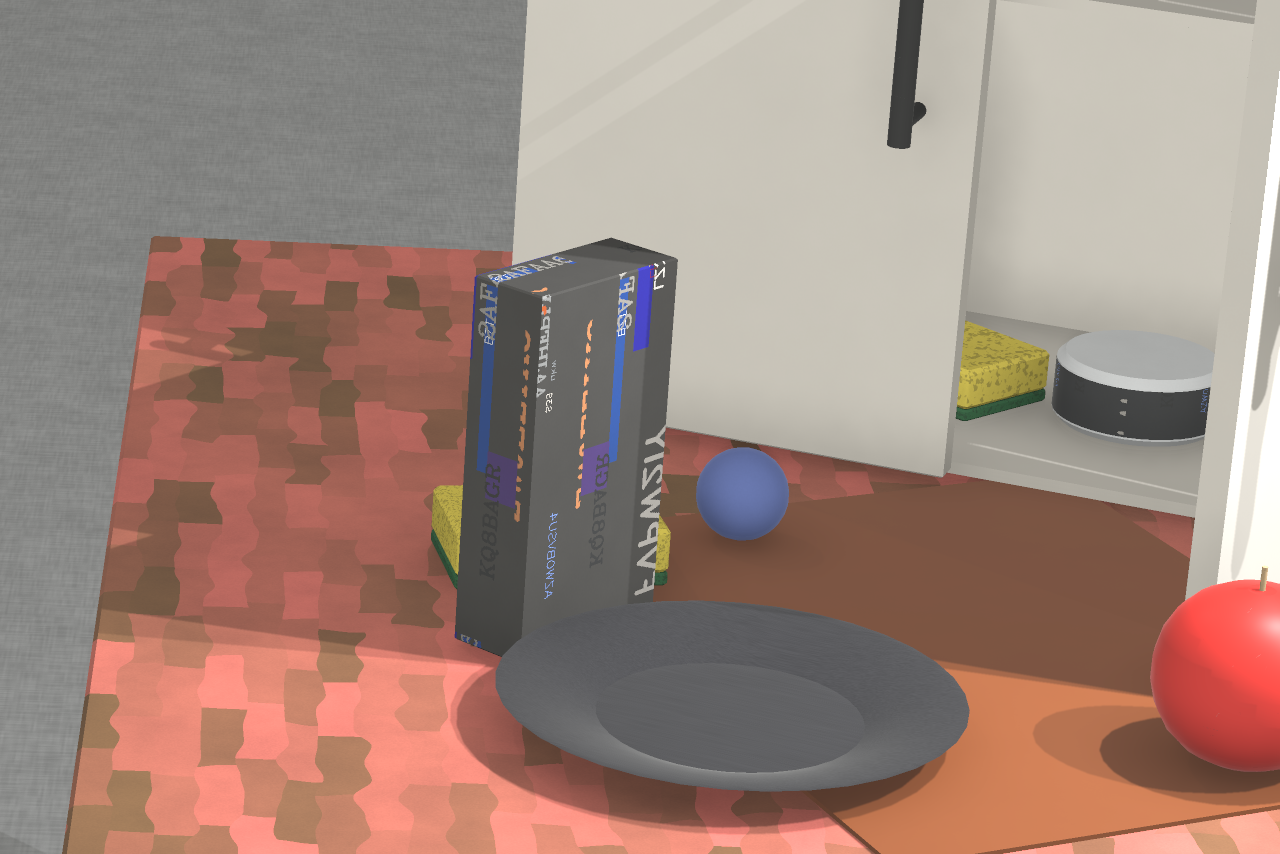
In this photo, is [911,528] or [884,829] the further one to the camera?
[911,528]

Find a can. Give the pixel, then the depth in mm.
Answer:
(1134, 387), 2031 mm

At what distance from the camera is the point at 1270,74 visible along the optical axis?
1667 mm

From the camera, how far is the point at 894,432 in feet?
6.542

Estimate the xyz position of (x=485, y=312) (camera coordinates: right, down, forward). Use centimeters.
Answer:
(-6.4, -4.8, 171.5)

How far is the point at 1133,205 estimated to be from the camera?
7.163 ft

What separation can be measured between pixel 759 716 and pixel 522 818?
13.8 cm

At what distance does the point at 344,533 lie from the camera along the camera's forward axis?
1883 mm

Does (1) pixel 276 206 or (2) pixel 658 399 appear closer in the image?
(2) pixel 658 399

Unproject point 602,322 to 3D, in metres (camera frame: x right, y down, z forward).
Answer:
(-0.016, -0.044, 1.728)

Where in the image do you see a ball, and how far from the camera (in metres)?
(742, 493), 1.877 metres

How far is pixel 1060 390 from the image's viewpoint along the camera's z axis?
206.2 cm

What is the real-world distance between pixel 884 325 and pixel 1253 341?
0.305 m

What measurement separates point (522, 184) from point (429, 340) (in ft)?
0.515

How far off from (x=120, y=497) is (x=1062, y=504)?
1.467 ft

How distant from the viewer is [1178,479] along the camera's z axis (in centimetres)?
200.2

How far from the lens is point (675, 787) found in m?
1.646

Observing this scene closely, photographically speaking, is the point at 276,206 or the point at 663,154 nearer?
the point at 663,154

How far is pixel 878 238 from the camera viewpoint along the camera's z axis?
77.44 inches
